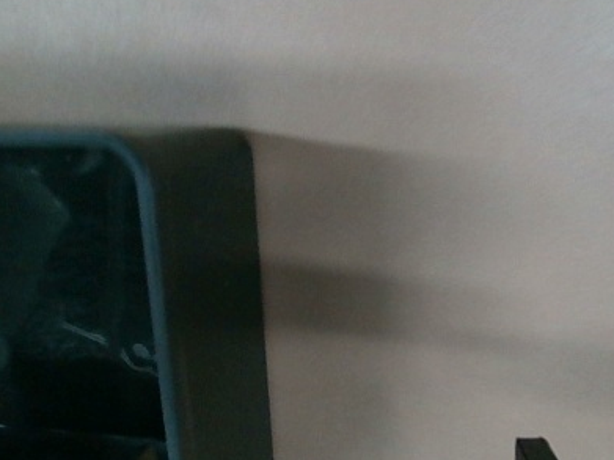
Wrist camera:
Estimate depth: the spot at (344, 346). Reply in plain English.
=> From the viewpoint of this photo, the spot at (344, 346) is 11.1 inches away.
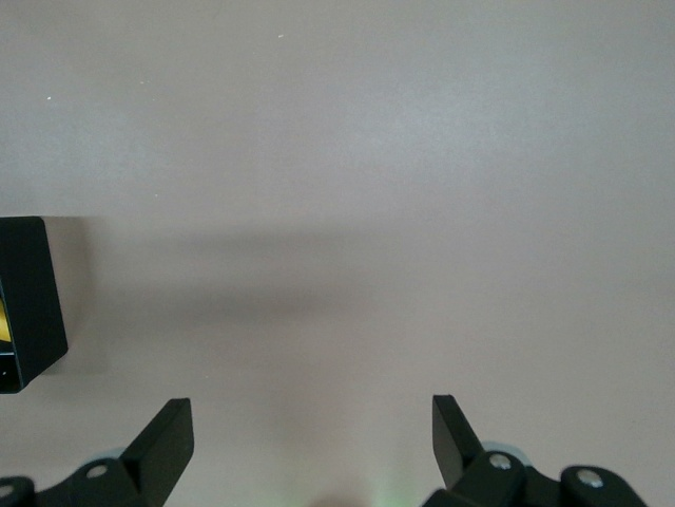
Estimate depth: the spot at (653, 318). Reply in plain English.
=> From the viewpoint of this photo, the spot at (653, 318) is 23.1 inches away.
